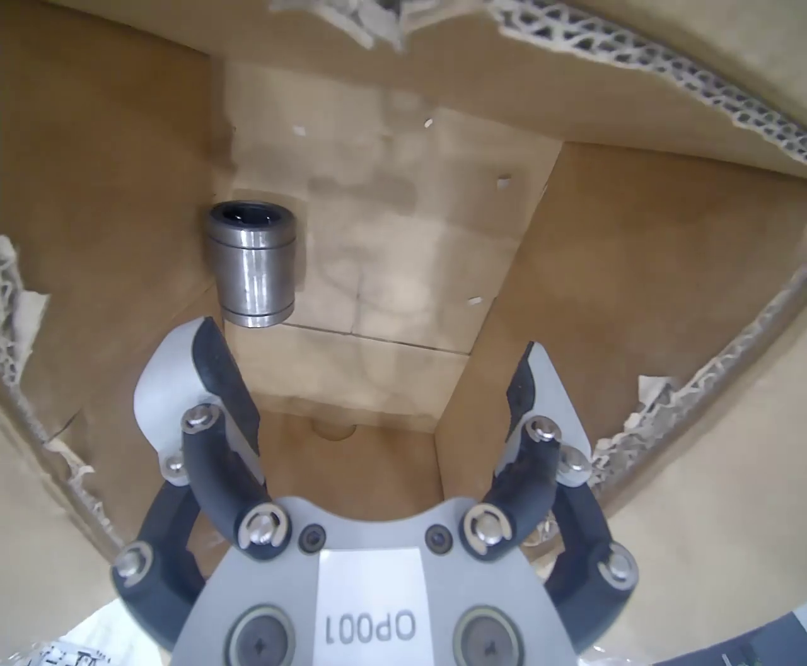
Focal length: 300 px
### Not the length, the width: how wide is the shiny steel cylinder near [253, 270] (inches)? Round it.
2in

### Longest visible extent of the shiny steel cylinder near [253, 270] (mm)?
81mm

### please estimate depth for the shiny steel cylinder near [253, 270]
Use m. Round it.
0.18m

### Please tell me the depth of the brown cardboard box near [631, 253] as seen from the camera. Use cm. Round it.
13cm

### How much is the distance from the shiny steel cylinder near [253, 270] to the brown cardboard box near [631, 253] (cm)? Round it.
19cm

